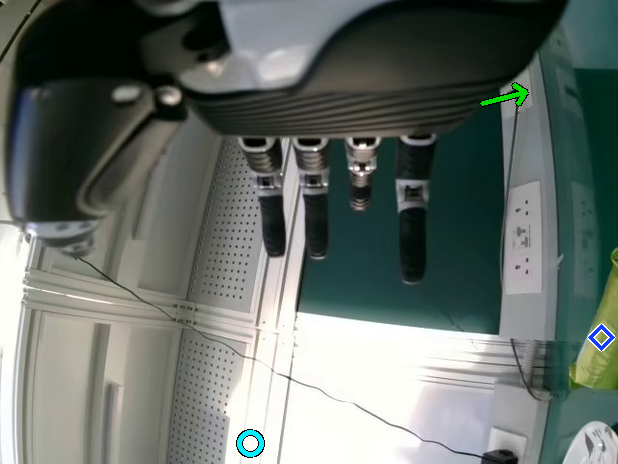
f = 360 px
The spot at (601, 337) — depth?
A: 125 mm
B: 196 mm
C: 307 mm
B
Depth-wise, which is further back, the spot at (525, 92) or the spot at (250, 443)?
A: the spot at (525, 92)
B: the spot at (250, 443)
B
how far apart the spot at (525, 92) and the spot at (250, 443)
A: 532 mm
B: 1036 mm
B
